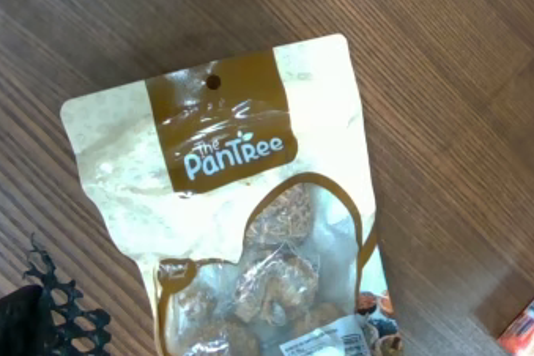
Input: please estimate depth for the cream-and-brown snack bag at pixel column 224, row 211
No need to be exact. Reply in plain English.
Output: The cream-and-brown snack bag at pixel column 224, row 211 lies at roughly 269mm from the camera.
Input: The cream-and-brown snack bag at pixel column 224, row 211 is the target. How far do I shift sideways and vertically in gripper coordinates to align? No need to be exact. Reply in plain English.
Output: Aligning the claw with the cream-and-brown snack bag at pixel column 224, row 211 in the gripper's frame takes 45mm to the left and 83mm down.
